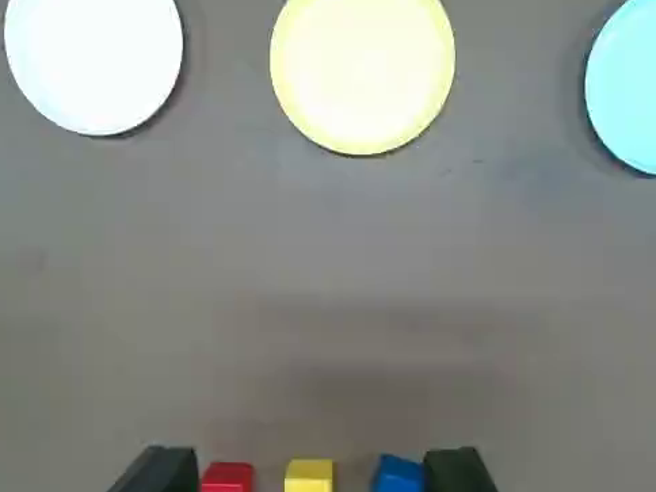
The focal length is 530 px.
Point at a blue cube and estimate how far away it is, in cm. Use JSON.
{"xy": [399, 481], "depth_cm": 55.6}
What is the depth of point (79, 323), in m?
0.59
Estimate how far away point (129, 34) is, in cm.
53.5
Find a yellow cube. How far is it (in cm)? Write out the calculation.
Position in the image: (308, 477)
Edges: (285, 490), (332, 490)
Apparent size = 332 - 285 = 47 px
Real size: about 5.1 cm
Distance from the camera = focal length * real size / apparent size = 530 * 5.1 / 47 = 57.5 cm
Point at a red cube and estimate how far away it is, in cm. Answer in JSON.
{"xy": [227, 484], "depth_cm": 56.4}
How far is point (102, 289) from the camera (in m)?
0.58
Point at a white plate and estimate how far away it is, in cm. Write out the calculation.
Position in the image: (94, 31)
Edges: (6, 49), (182, 49)
Apparent size = 182 - 6 = 176 px
Real size: about 18.5 cm
Distance from the camera = focal length * real size / apparent size = 530 * 18.5 / 176 = 55.7 cm
